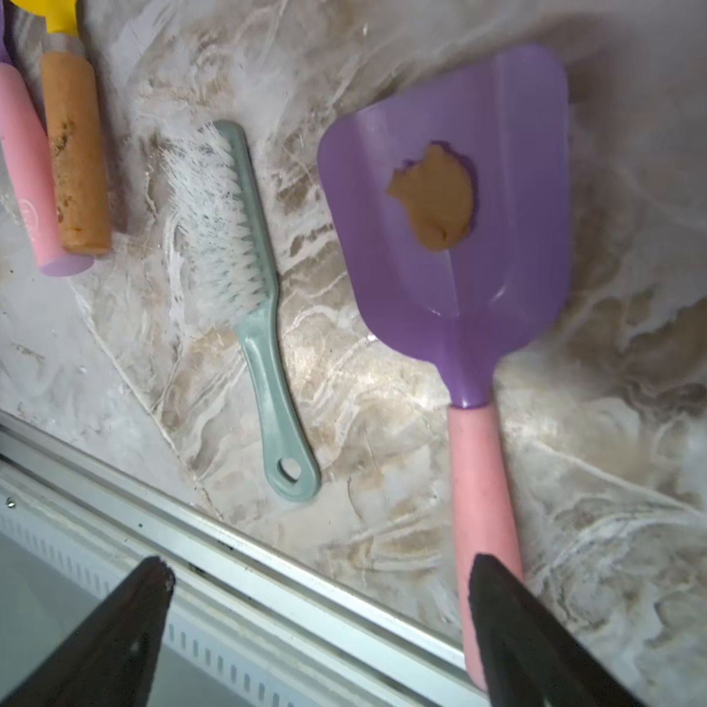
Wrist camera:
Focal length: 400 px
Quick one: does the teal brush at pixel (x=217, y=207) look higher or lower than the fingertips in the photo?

Higher

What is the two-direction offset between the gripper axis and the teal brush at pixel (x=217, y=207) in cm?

Left 4.4 centimetres, up 6.4 centimetres

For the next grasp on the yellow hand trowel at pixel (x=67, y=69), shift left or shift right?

Left

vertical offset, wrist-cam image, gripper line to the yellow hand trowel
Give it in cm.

Up 11.3 centimetres

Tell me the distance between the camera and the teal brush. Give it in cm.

16.4 centimetres

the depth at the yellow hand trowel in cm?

17.5 centimetres

